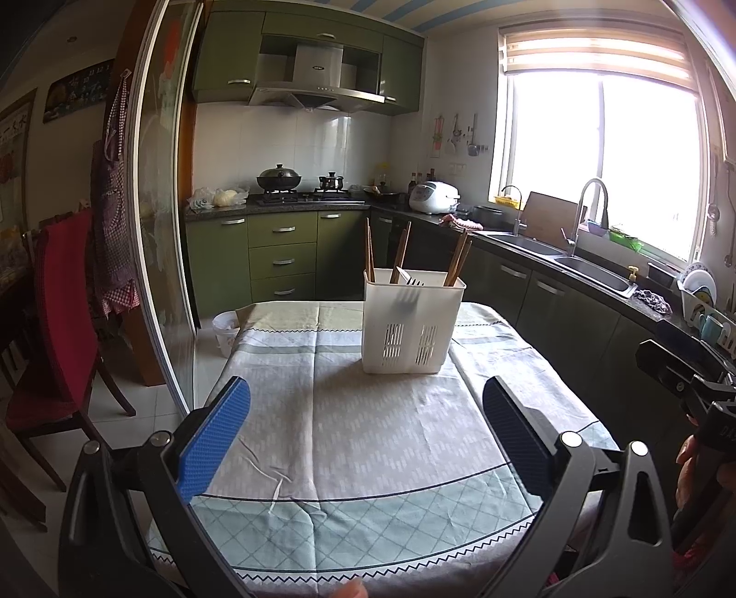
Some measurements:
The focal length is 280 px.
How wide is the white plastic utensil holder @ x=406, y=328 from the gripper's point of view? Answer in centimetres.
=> 13.8 cm
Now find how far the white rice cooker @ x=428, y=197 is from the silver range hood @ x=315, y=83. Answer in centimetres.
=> 118.2 cm
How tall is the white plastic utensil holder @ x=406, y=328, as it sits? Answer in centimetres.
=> 15.0 cm
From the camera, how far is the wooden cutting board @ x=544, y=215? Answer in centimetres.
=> 132.1 cm
